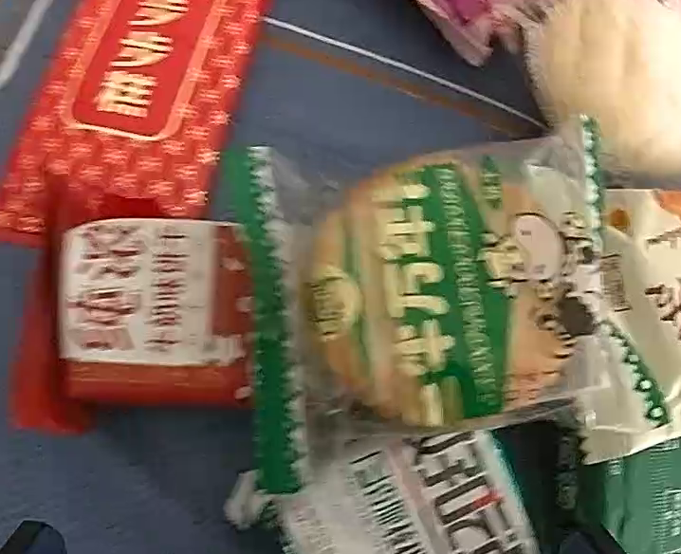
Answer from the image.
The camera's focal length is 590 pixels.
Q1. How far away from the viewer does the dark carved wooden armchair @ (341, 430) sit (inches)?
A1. I can't find the dark carved wooden armchair in this picture.

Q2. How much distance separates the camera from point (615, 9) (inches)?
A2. 5.3 inches

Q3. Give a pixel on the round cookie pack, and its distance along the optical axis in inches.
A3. (426, 299), 3.8 inches

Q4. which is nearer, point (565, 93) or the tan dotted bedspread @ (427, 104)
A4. The camera can't see the tan dotted bedspread from here.

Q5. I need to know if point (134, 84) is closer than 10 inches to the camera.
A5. Yes

